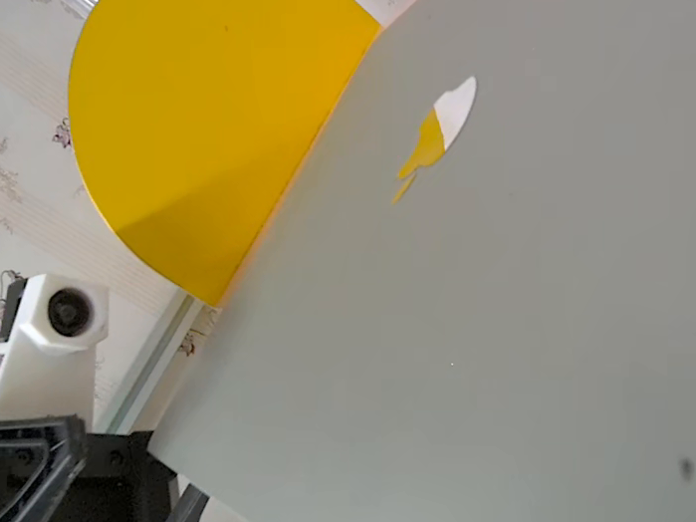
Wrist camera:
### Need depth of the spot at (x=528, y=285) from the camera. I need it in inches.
4.3in

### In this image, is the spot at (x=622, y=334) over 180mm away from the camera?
nope

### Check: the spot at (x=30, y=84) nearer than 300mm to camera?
nope

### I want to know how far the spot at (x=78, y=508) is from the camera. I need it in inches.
11.6in

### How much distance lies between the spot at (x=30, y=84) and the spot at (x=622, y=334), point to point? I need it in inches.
28.7in

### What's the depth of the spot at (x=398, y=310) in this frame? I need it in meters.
0.148m

